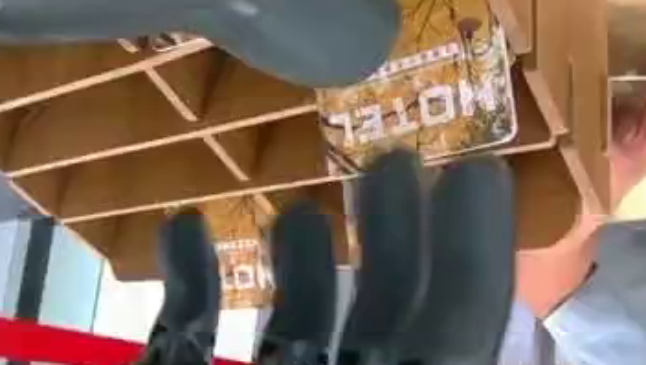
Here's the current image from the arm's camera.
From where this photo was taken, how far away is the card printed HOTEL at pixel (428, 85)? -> approximately 19.0 centimetres
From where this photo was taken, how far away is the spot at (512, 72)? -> approximately 19.4 centimetres
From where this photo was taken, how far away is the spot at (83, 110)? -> approximately 27.4 centimetres
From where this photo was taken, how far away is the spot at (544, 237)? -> approximately 22.3 centimetres
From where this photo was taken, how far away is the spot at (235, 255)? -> approximately 28.0 centimetres
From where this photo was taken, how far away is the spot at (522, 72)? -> approximately 19.4 centimetres
